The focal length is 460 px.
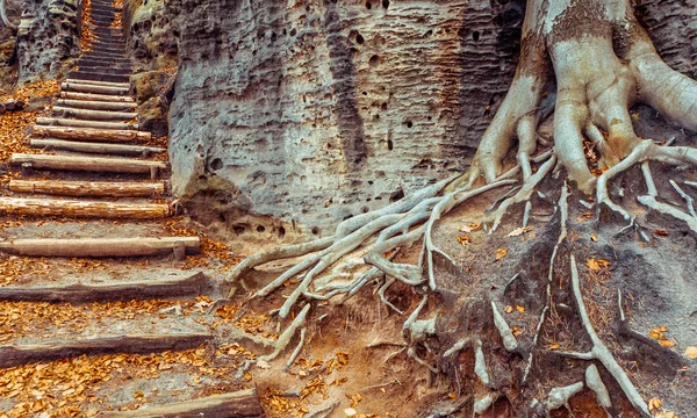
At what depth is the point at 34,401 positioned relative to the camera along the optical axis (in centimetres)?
322

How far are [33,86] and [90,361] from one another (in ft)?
34.4

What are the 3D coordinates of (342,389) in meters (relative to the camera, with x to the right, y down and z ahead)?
(-0.05, 1.43, 3.62)

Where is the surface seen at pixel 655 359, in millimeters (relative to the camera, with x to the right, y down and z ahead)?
(1700, 832, 2523)

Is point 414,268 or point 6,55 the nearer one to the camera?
point 414,268

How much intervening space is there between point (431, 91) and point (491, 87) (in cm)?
77

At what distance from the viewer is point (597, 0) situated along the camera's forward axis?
455 centimetres

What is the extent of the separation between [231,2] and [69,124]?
4.33m

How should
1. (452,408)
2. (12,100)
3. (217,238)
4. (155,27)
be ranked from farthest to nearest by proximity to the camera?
1. (155,27)
2. (12,100)
3. (217,238)
4. (452,408)

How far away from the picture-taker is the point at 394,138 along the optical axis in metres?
5.61

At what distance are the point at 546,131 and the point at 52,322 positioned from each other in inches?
203

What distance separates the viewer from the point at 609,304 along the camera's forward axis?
287cm

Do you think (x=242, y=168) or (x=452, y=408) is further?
(x=242, y=168)

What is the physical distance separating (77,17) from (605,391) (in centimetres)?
1563

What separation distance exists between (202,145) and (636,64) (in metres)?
5.74

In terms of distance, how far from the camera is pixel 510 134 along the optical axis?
4.93 meters

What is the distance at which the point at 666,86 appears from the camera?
4.12 meters

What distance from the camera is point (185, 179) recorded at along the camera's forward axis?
7.21m

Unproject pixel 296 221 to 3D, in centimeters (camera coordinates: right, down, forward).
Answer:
(-69, 16, 608)

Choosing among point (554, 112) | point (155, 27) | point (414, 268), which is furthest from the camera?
point (155, 27)

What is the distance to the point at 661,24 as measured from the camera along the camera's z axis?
4.69 meters

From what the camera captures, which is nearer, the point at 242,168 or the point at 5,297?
the point at 5,297

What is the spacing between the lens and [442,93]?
17.9ft
